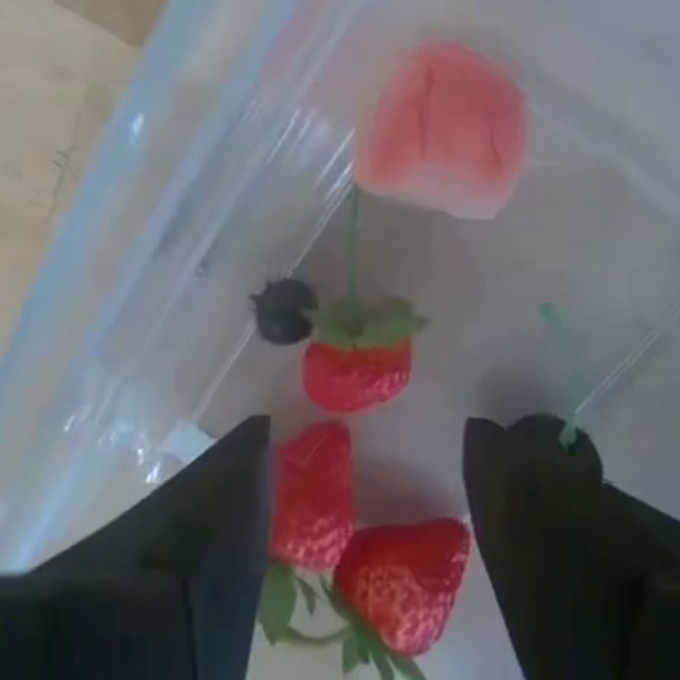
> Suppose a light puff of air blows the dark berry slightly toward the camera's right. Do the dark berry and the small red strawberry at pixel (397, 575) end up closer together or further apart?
closer together
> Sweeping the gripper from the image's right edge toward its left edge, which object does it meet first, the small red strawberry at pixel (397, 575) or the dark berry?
the small red strawberry
